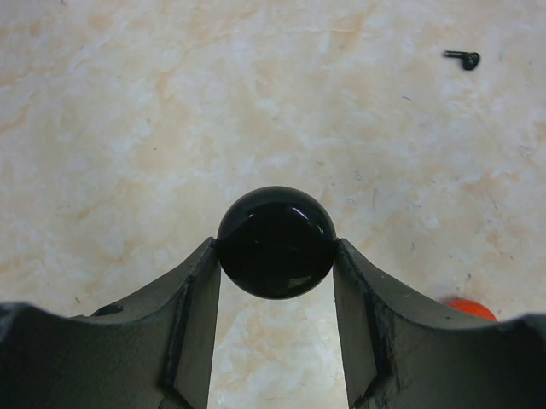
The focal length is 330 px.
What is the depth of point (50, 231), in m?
0.327
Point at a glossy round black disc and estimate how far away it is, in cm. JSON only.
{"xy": [275, 243], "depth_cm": 12.8}
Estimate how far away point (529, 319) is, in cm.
3.6
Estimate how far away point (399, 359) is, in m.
0.067
